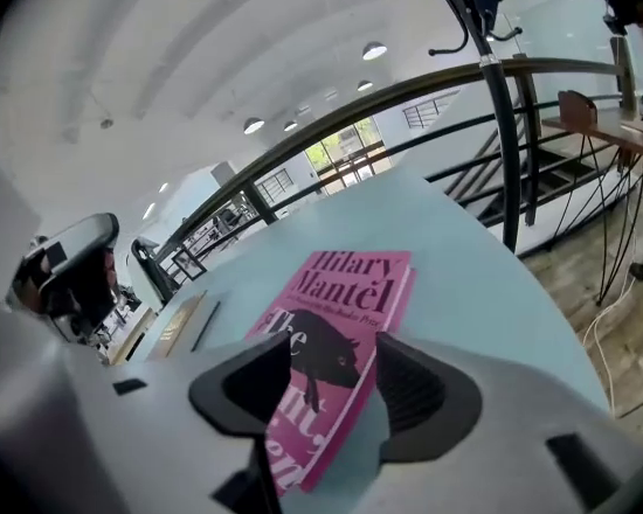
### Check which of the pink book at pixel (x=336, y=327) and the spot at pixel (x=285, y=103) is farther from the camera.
the spot at pixel (x=285, y=103)

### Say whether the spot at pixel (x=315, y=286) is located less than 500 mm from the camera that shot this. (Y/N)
Y

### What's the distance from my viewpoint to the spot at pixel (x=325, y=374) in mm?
~127 mm

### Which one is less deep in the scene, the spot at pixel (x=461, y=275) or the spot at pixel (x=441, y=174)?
the spot at pixel (x=461, y=275)

